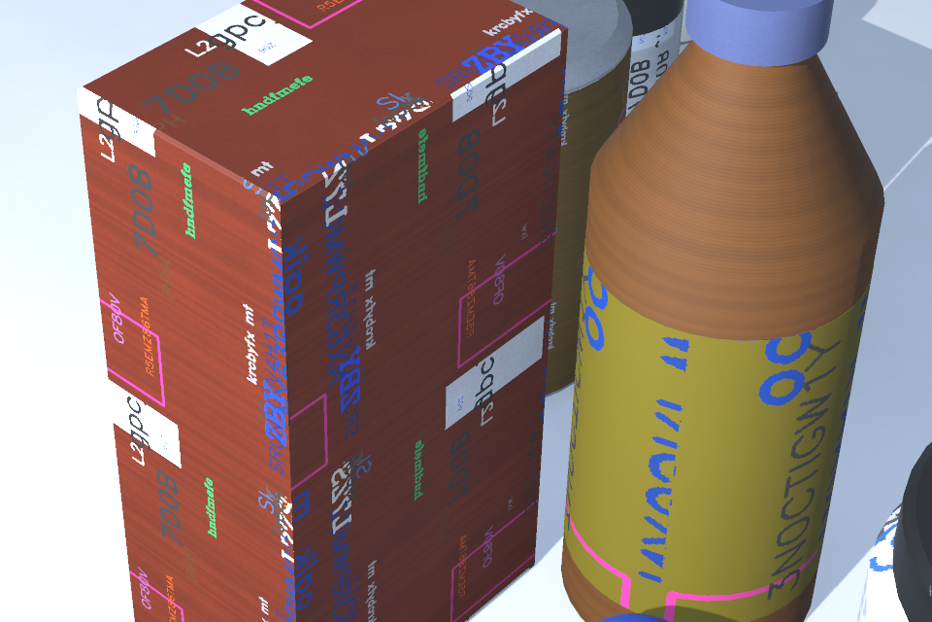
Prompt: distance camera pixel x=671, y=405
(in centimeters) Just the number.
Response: 47.5

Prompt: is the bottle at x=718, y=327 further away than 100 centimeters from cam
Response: no

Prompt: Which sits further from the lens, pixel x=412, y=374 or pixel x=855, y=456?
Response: pixel x=855, y=456

